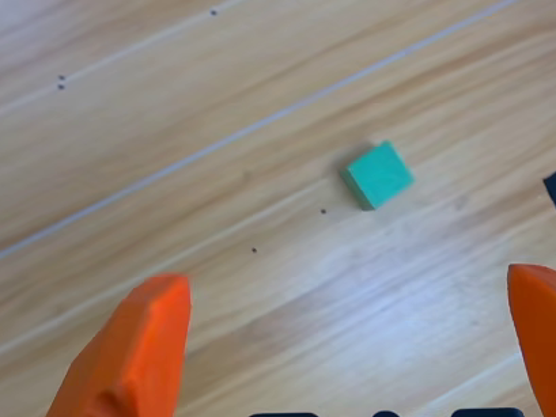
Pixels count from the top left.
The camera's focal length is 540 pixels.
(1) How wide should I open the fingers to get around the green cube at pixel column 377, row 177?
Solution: About 1.8 inches.
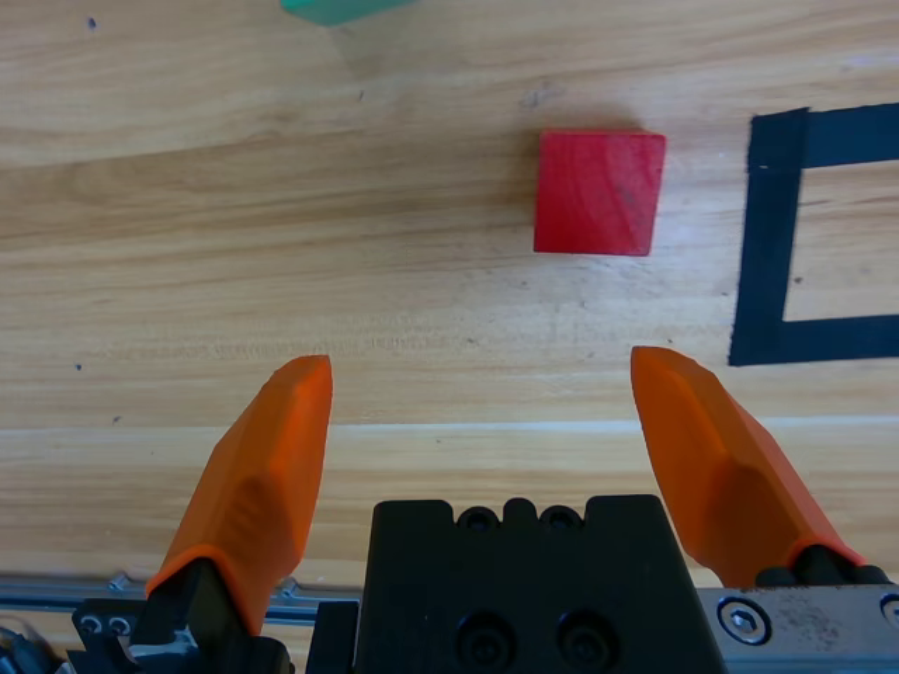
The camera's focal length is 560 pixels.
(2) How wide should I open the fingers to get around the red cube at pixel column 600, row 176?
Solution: About 1.5 inches.
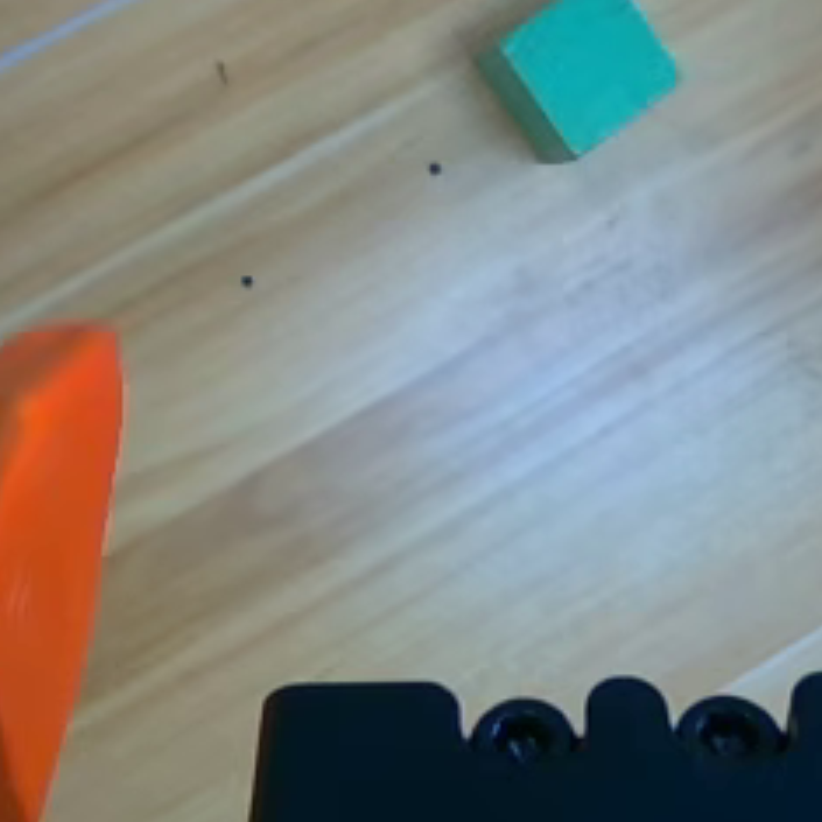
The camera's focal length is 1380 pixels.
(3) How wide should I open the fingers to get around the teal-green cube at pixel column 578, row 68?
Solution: About 1.8 inches.
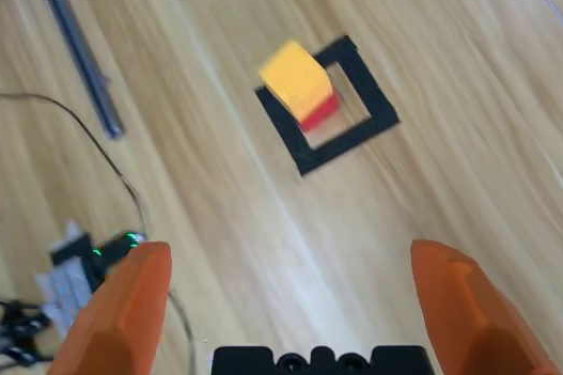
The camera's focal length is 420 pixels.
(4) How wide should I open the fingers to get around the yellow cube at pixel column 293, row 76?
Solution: About 2.1 inches.
